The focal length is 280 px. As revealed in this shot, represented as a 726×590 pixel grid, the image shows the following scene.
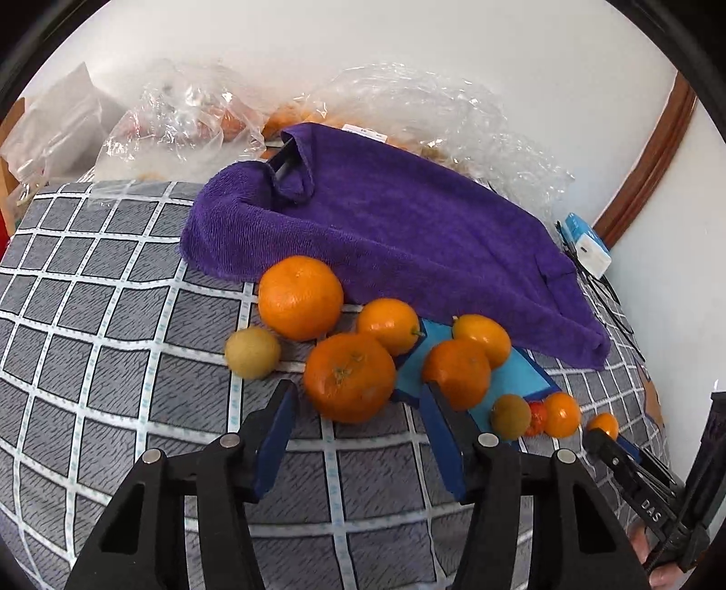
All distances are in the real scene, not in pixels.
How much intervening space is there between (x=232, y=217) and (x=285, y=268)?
4.3cm

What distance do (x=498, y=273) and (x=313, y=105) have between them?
29.9cm

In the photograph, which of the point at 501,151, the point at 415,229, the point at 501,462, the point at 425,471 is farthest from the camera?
the point at 501,151

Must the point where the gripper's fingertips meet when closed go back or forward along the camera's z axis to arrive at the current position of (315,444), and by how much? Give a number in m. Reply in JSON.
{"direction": "back", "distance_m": 0.018}

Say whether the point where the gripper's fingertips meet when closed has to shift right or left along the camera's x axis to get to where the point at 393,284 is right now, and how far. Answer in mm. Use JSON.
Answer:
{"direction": "right", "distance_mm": 20}

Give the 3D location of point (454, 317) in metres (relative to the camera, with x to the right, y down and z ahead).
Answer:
(0.060, 0.002, 0.169)

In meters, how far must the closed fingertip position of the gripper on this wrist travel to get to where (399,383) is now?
0.024

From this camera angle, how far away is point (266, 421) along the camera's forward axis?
0.082 meters

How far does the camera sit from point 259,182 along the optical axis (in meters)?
0.151

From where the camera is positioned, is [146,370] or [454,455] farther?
[146,370]

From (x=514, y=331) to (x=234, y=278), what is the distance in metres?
0.190

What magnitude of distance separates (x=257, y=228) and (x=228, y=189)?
3.3 cm

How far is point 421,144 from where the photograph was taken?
33.3 centimetres

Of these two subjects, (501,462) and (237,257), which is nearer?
(501,462)

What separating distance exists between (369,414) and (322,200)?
0.172m

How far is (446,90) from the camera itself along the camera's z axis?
0.859 feet

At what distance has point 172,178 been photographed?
6.96 inches

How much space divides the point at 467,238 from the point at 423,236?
60 millimetres

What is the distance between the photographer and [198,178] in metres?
0.185

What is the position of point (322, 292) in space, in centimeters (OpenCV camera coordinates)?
(-1.6, -1.0, 12.4)

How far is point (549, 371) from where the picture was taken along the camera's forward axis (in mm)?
191

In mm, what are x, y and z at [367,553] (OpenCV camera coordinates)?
(4, 101, 86)

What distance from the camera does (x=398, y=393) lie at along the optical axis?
13.8 cm

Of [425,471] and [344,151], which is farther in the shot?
[344,151]

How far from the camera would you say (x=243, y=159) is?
0.190 metres

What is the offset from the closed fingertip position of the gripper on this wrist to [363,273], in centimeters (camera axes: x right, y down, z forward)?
(0.3, -5.7, 2.1)

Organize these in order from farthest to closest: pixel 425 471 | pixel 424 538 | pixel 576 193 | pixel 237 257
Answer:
pixel 576 193 → pixel 237 257 → pixel 425 471 → pixel 424 538
